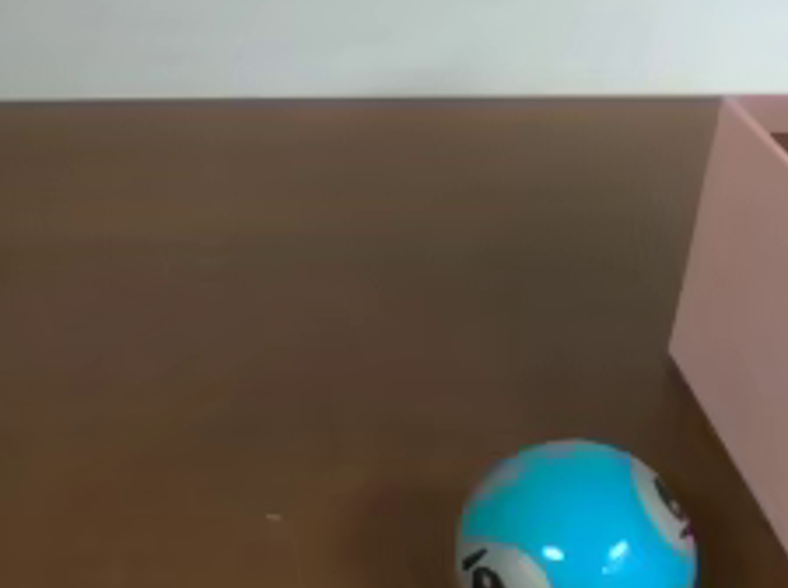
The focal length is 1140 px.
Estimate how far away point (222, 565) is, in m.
0.327
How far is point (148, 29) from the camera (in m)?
0.606
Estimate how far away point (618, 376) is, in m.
0.408
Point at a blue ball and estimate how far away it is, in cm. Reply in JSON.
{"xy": [579, 551], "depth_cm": 26.5}
